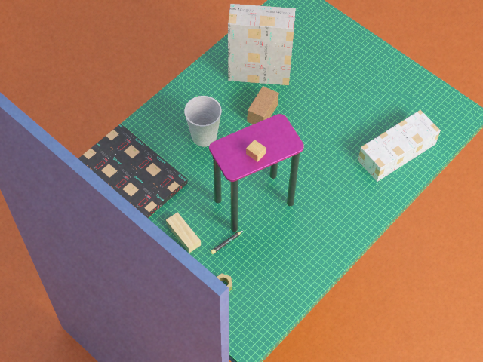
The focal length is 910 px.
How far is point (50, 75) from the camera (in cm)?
329.6
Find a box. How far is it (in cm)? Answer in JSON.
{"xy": [133, 170], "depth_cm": 218.6}
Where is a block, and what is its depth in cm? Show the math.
Location: (183, 232)
Opposite edges: (170, 217), (195, 247)
Apparent size = sqrt((195 - 170)^2 + (247 - 217)^2) = 39 px
Actual size: about 9.6 cm
Distance from the camera = focal length * actual size / apparent size = 910 * 9.6 / 39 = 224.0 cm
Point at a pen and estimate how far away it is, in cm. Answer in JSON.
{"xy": [226, 242], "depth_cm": 210.5}
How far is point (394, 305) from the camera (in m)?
2.857
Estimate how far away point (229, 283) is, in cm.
204.2
